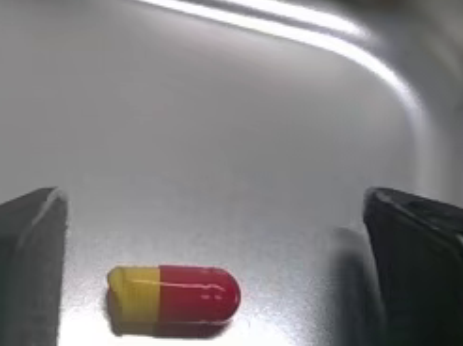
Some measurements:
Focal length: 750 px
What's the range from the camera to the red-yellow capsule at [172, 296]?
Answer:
9.7 cm
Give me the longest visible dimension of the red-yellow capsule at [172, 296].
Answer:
1.7 cm
